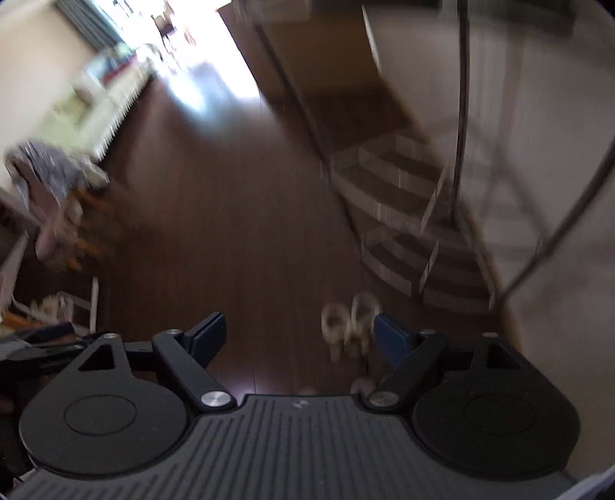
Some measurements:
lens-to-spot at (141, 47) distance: 10 feet
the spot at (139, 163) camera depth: 7 feet
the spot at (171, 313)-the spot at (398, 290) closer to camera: The spot at (398, 290)
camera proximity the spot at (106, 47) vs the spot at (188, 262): The spot at (188, 262)
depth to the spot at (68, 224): 6 feet
